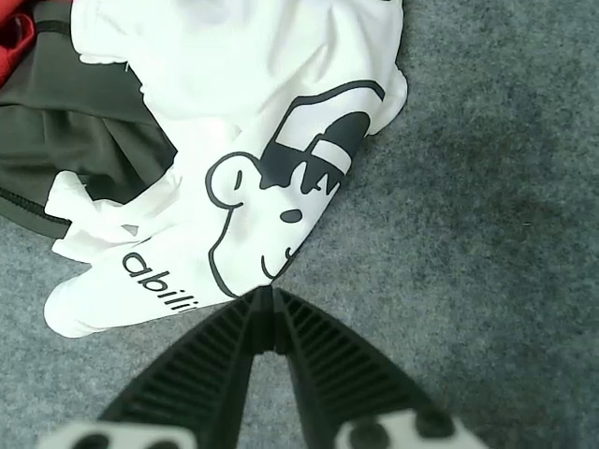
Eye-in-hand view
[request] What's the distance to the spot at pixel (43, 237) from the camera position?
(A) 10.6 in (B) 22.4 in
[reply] (A) 10.6 in
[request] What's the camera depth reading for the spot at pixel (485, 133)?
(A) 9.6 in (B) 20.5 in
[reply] (A) 9.6 in
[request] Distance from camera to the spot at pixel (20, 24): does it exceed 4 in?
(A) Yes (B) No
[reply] (A) Yes
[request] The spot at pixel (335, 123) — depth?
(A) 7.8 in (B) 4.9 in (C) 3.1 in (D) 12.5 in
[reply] (A) 7.8 in
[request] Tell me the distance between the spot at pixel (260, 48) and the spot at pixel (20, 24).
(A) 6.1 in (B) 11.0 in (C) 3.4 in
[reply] (A) 6.1 in
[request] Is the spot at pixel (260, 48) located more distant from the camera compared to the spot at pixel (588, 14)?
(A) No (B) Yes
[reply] (A) No
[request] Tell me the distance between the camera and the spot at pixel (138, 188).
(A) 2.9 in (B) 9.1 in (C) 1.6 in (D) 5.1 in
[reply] (B) 9.1 in
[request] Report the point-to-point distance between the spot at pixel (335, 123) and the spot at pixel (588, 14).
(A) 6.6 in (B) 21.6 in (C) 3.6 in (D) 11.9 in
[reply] (A) 6.6 in
